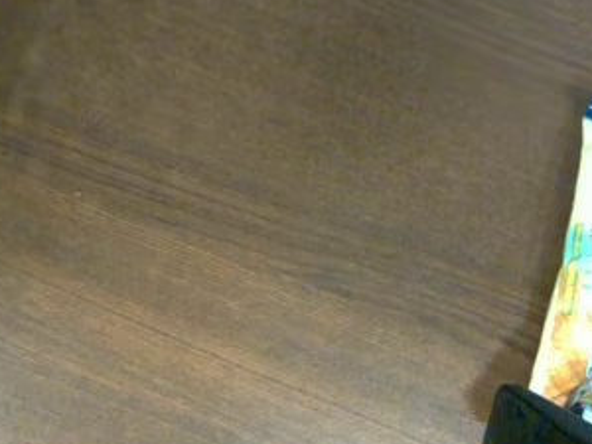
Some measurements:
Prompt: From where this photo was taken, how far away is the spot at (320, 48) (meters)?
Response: 0.402m

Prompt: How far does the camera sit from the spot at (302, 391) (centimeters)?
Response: 39.1cm

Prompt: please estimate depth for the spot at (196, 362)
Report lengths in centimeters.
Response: 38.1cm

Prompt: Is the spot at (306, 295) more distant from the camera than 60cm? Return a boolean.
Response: false

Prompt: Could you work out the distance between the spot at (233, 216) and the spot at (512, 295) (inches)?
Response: 6.8in

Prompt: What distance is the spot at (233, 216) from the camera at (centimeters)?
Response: 38.8cm

